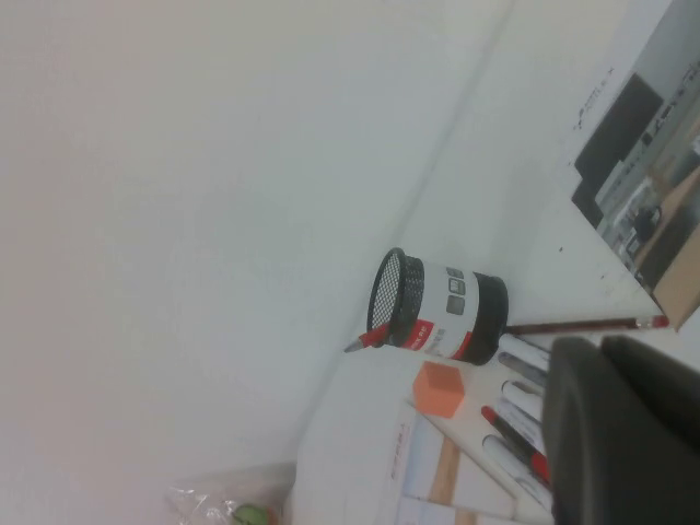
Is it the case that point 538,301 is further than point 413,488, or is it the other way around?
point 413,488

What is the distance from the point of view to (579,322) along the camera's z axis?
468 millimetres

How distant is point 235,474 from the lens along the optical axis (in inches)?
51.83

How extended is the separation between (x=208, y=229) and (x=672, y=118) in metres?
0.670

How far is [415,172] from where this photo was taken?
0.931 m

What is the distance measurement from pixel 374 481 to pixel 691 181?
0.569 m

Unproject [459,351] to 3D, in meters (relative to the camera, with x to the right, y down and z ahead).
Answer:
(0.106, 0.073, 0.588)

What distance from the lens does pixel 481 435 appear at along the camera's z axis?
0.575 meters

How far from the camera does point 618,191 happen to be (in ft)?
1.504

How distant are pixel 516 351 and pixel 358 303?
54.7 centimetres

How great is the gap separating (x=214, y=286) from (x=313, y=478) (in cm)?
38.5

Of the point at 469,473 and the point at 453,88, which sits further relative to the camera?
the point at 453,88

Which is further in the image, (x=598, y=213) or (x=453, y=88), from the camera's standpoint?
(x=453, y=88)

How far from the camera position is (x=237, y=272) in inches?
39.73

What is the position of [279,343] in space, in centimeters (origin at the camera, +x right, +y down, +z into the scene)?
(-10.4, 12.6, 111.6)

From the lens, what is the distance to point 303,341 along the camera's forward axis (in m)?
1.119

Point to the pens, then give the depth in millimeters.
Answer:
(514, 432), 503 millimeters

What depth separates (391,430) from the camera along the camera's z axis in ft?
2.673
